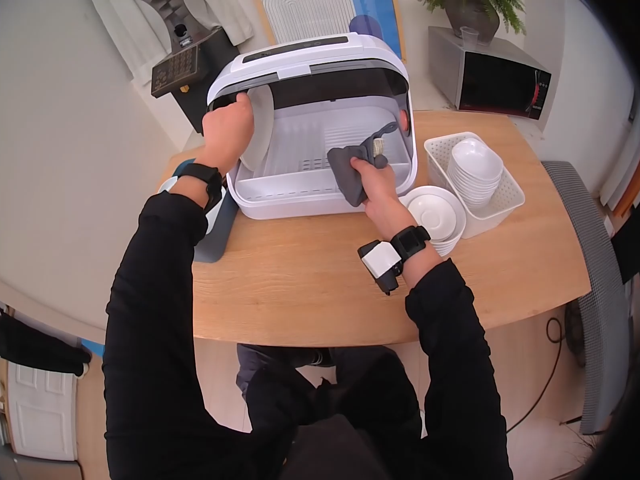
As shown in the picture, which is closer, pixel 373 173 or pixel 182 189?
pixel 182 189

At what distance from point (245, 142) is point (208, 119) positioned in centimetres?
6.9

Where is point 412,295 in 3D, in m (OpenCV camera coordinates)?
(0.117, 0.068, 0.287)

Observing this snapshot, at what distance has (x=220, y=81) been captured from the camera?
33.8 cm

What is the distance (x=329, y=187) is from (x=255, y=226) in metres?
0.179

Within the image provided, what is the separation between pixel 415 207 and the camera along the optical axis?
38.8 cm

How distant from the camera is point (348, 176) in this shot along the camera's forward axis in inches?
14.76

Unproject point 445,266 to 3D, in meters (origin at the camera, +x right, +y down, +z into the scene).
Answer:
(0.151, 0.032, 0.265)

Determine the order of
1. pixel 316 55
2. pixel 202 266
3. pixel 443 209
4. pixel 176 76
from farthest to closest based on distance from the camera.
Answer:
1. pixel 176 76
2. pixel 202 266
3. pixel 443 209
4. pixel 316 55

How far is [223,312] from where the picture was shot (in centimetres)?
43.5

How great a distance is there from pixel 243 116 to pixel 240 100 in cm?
3.7

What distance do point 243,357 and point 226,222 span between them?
433mm

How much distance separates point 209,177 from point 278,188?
0.233 meters

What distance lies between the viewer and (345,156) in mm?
394

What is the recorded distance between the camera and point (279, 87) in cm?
48.5

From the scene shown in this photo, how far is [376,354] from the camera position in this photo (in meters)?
0.605

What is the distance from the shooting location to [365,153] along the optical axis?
1.256 feet

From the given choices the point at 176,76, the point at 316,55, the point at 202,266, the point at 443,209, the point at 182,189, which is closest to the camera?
the point at 182,189

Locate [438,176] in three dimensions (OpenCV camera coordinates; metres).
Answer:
(0.234, -0.119, 0.425)

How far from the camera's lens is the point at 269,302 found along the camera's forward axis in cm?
42.8

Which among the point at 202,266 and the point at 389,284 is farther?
the point at 202,266

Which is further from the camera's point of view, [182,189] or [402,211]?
[402,211]

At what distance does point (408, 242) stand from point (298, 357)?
2.271ft
